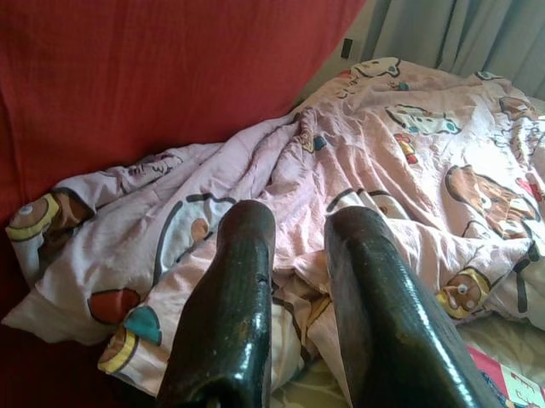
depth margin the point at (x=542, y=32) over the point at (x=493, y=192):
47.2 cm
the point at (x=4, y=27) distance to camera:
26.0 cm
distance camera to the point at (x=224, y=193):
51.9 cm
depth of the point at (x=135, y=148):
49.9 cm
